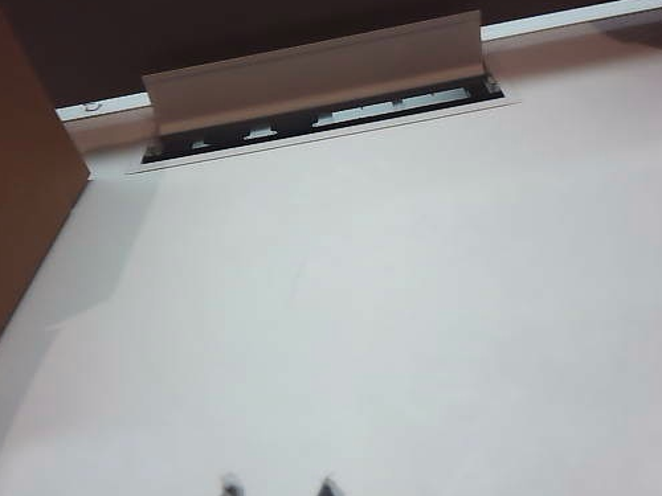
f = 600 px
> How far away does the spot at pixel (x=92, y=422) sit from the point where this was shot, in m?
~0.372 m
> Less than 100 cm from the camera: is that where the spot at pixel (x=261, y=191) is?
yes
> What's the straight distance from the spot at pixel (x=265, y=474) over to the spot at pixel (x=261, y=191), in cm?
~28.4 cm
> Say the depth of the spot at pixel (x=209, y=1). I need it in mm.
~653 mm
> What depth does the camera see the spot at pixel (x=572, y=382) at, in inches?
~13.1 in
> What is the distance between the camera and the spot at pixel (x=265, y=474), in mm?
~323 mm
